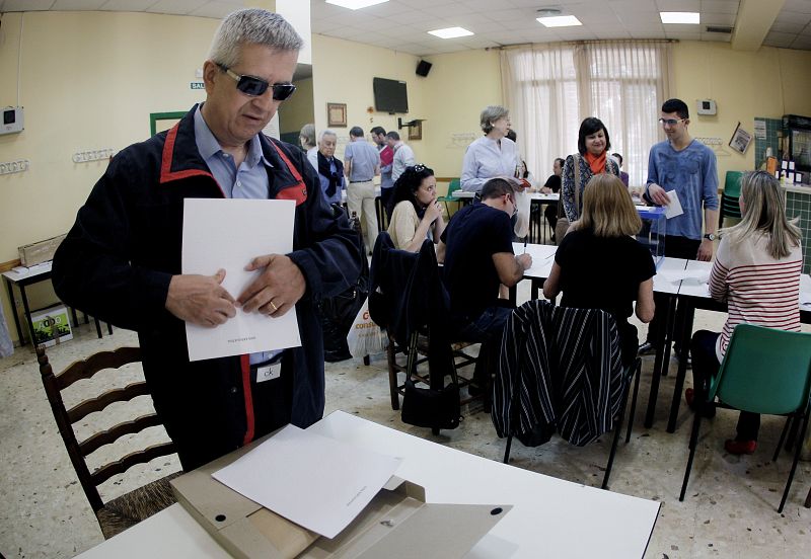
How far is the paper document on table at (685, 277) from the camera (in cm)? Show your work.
Endpoints: (653, 277), (708, 278)
Actual span ≈ 29.1 cm
Span in the image = √((708 − 653)² + (278 − 277)²) = 55 px
Focal length ≈ 570 px
Depth = focal length × actual span / span in the image = 570 × 29.1 / 55 = 301.6 cm
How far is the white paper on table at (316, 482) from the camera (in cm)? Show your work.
Endpoints: (213, 477), (398, 459)
Actual span ≈ 29.9 cm
Span in the image = √((398 − 213)² + (477 − 459)²) = 186 px
Depth = focal length × actual span / span in the image = 570 × 29.9 / 186 = 91.6 cm
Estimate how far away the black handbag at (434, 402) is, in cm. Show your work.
Endpoints: (401, 405), (460, 405)
Actual span ≈ 27.9 cm
Span in the image = 460 − 401 = 59 px
Depth = focal length × actual span / span in the image = 570 × 27.9 / 59 = 269.5 cm
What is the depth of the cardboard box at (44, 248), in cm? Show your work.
Endpoints: (18, 251), (64, 237)
Actual span ≈ 38.6 cm
Span in the image = √((64 − 18)² + (251 − 237)²) = 48 px
Depth = focal length × actual span / span in the image = 570 × 38.6 / 48 = 458.4 cm
